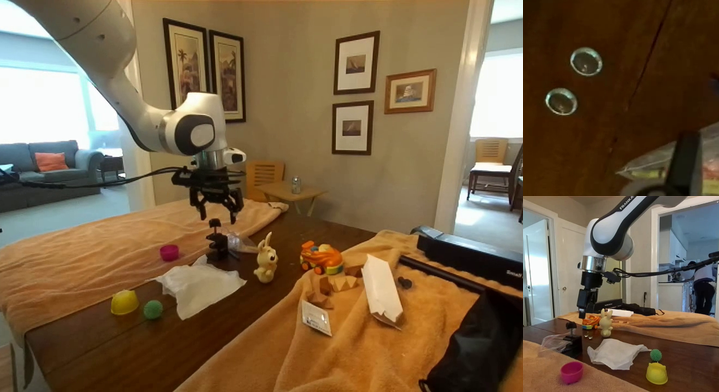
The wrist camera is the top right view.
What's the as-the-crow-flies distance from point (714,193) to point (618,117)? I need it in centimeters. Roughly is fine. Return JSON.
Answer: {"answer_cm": 9}
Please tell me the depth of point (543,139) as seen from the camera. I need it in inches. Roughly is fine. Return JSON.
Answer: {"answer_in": 14}
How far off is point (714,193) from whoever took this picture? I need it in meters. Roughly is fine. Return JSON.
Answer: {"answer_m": 0.33}
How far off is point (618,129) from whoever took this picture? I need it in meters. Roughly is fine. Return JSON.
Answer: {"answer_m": 0.33}
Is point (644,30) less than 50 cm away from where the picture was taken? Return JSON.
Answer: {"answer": true}
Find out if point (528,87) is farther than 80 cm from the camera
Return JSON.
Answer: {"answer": false}
